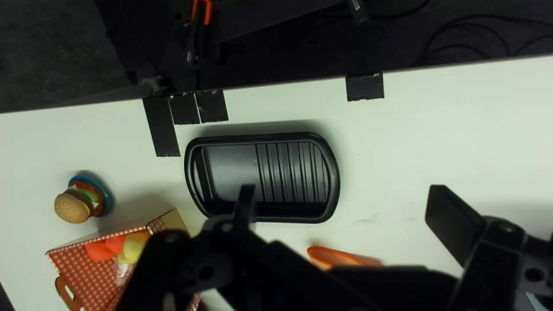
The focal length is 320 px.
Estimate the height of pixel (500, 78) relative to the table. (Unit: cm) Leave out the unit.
0.0
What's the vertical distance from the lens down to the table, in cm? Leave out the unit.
46.0
